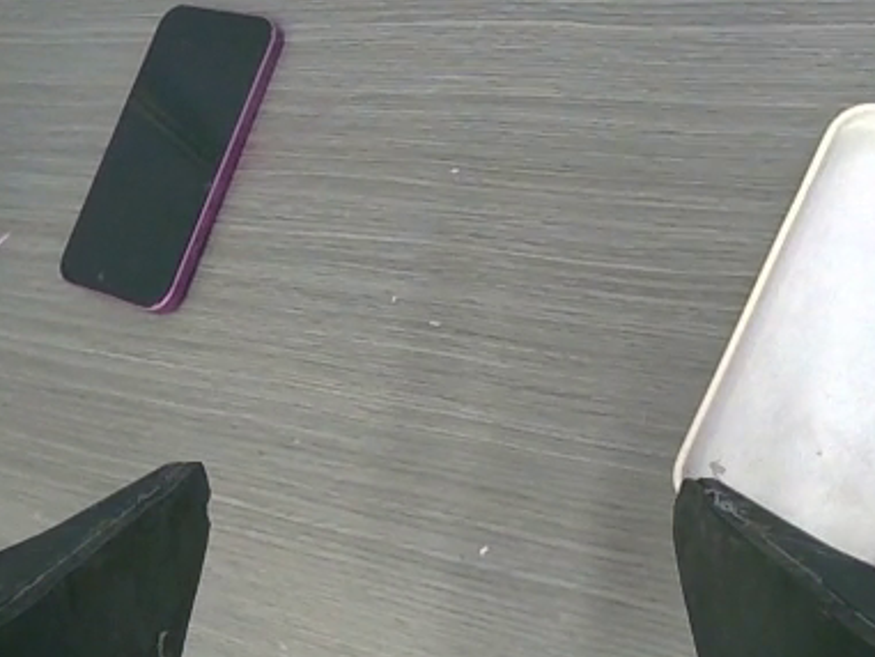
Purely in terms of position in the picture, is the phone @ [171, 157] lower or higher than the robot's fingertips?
higher
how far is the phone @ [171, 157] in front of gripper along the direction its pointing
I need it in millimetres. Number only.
266
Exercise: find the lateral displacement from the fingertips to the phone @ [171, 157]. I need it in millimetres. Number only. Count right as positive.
-130
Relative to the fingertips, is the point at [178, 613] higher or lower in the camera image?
lower
